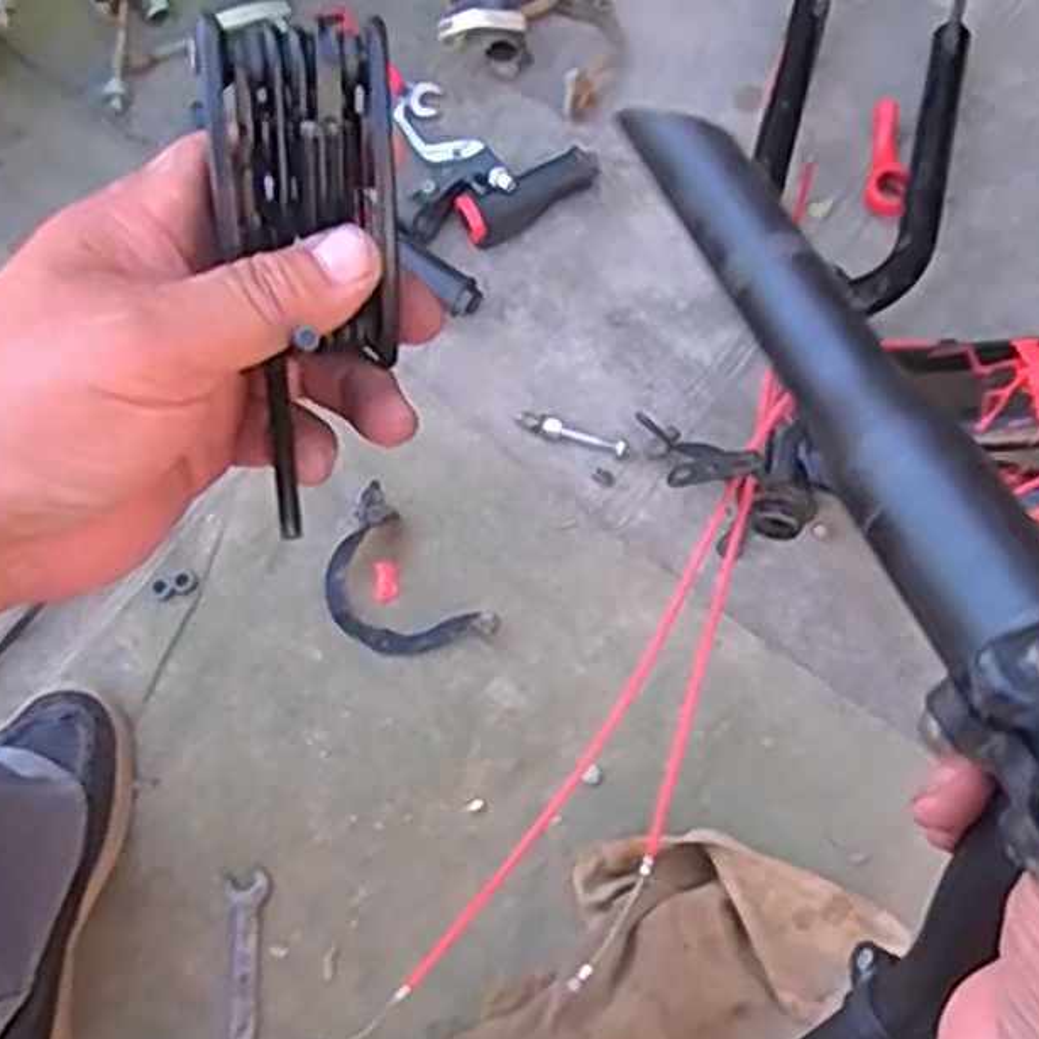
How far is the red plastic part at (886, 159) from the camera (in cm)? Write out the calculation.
Opposite edges: (895, 99), (881, 219)
Real span ≈ 8.7 cm
Apparent span = √((895 − 881)² + (219 − 99)²) = 121 px
Focal length ≈ 1180 px
Distance from the camera = focal length × real span / apparent span = 1180 × 8.7 / 121 = 84.8 cm
